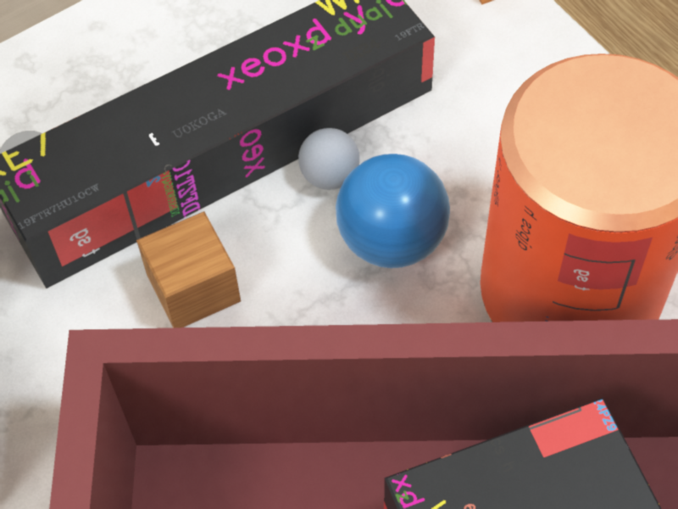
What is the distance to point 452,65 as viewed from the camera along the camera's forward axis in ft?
1.970

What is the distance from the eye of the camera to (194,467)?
0.501m

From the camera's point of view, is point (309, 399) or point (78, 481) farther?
point (309, 399)

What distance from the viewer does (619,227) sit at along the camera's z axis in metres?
0.429

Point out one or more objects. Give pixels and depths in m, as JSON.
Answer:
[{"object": "can", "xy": [585, 194], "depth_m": 0.432}, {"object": "block", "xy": [190, 270], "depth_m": 0.515}]

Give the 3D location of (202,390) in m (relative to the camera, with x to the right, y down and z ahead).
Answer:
(-0.048, 0.048, 0.464)

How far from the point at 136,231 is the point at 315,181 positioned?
77 mm

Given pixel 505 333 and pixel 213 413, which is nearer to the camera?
pixel 505 333

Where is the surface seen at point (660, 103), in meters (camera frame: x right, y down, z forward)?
(0.110, -0.051, 0.450)

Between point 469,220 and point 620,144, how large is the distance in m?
0.124

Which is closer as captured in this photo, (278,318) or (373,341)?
(373,341)

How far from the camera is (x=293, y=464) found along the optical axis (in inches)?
19.71

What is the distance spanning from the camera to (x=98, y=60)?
60.7 cm

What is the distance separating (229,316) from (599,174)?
0.568ft

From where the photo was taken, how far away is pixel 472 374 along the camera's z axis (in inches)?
17.88

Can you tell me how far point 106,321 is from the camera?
53.7 centimetres

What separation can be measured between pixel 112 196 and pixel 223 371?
108 mm

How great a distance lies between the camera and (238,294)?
53.4cm
